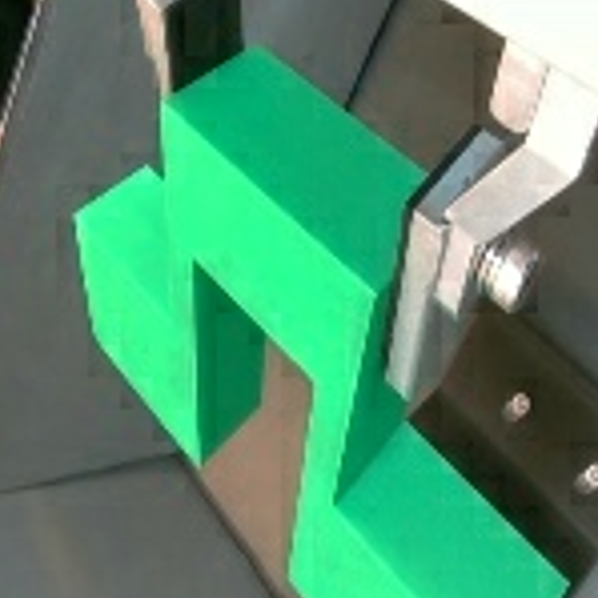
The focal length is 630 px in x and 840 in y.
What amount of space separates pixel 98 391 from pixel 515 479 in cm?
31.8

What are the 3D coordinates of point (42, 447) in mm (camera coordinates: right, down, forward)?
(-214, 93, 506)

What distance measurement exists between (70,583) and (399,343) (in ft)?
1.422

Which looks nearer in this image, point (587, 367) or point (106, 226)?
point (106, 226)

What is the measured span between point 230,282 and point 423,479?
63 mm

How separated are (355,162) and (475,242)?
45 millimetres

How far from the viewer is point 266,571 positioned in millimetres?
477

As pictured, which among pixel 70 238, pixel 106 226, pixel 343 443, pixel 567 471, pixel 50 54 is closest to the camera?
pixel 343 443

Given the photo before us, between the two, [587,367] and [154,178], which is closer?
[154,178]

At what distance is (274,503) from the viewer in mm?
478

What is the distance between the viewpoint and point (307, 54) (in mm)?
453

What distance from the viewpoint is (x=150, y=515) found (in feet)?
1.644

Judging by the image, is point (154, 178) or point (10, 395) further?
point (10, 395)

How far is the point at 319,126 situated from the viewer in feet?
0.474

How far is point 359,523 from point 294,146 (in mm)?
70

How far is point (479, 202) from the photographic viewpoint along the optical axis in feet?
0.334

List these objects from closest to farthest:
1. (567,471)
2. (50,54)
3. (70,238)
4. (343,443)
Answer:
1. (343,443)
2. (567,471)
3. (50,54)
4. (70,238)

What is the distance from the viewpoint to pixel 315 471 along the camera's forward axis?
0.153 meters

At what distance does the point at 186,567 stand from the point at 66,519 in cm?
10.9

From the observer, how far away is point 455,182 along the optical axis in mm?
107

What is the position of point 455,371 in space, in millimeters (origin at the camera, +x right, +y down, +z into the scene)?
(100, 35, 404)

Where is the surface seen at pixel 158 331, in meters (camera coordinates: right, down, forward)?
(-0.043, 0.007, 0.188)

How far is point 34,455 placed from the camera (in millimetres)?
507
